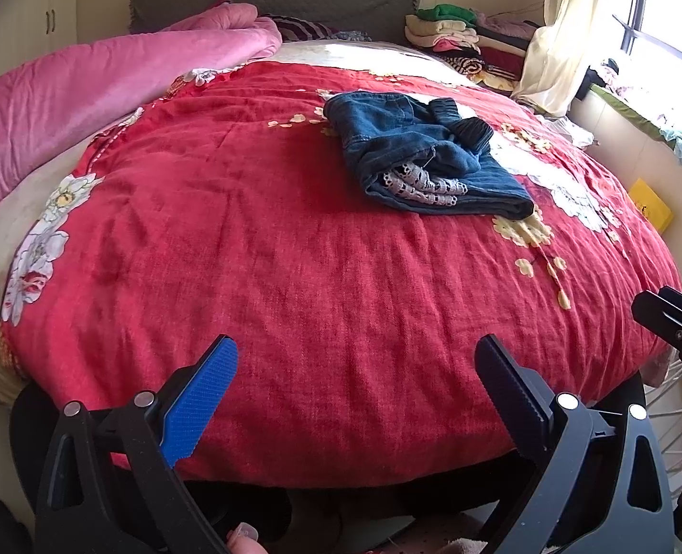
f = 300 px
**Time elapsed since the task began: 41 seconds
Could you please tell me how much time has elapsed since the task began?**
41 seconds have elapsed since the task began.

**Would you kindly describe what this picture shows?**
A two-jawed gripper is held over a bed with a red floral cloth, on which a folded blue denim garment lies near a pink bolster-like bundle and a stack of folded clothes by a window.

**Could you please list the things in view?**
In view are a gripper, a bed with a red floral cloth, a folded denim garment, a pink fabric bundle, stacked clothes, a pale curtain and a window.

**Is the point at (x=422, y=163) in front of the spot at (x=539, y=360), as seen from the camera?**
no

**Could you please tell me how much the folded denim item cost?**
Sorry, the photo can't show that.

